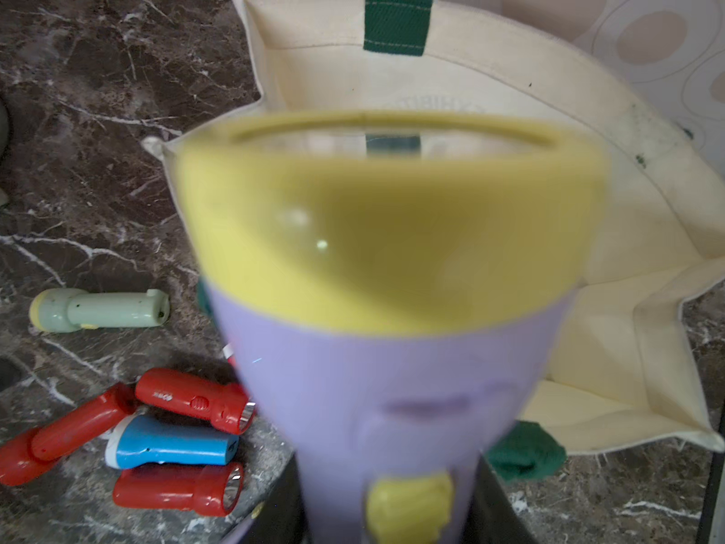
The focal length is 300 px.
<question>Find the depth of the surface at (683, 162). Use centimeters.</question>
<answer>15.5 cm.</answer>
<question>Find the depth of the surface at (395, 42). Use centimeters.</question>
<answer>19.4 cm.</answer>
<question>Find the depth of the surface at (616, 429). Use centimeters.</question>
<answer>14.3 cm.</answer>
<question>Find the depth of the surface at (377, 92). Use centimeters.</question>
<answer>24.2 cm.</answer>
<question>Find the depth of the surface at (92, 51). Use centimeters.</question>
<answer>42.8 cm.</answer>
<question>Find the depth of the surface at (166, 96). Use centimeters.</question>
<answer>41.6 cm.</answer>
